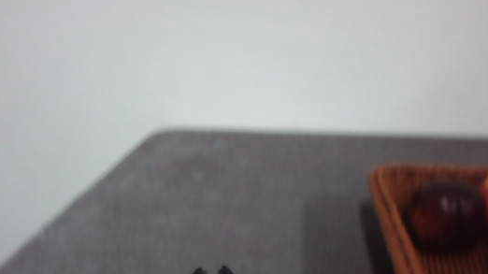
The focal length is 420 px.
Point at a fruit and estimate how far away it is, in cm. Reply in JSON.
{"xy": [445, 214], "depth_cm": 34.7}
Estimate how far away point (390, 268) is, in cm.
37.3
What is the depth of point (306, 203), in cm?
49.5
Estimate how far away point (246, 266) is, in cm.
38.4
